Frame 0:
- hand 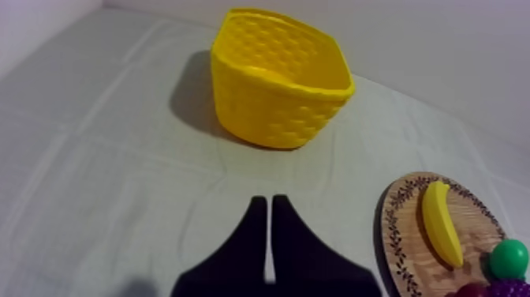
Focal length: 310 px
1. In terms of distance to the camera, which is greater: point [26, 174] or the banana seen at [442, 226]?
banana seen at [442, 226]
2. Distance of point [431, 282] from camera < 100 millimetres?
No
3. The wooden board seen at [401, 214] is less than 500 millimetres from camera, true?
Yes
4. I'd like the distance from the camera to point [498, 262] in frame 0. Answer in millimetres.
341
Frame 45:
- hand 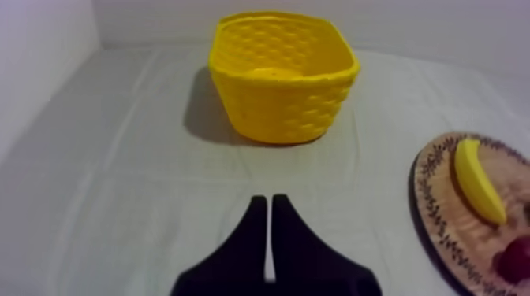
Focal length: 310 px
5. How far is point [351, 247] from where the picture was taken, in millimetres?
310
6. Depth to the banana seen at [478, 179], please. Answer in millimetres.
330
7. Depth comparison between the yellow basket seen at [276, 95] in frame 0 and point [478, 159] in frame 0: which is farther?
point [478, 159] in frame 0
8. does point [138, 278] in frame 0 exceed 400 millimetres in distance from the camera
No
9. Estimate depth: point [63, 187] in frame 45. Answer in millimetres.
347
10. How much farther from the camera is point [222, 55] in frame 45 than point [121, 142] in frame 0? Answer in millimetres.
69
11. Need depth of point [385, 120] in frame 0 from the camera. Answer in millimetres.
591
